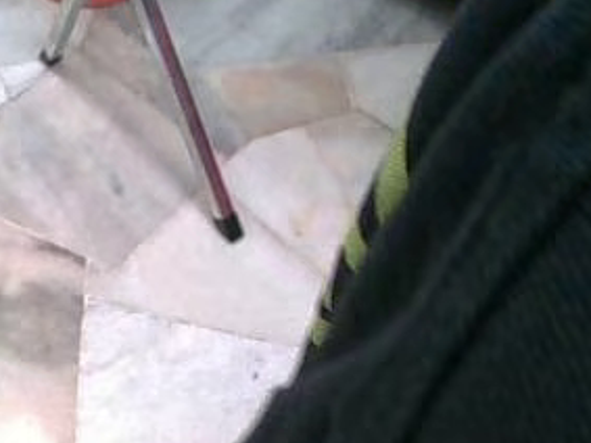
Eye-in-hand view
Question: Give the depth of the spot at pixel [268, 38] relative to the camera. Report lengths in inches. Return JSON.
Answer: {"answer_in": 49.5}

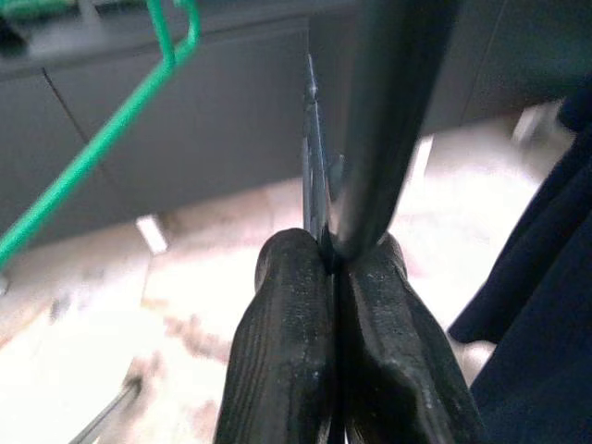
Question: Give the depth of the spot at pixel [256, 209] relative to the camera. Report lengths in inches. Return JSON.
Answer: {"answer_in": 39.6}

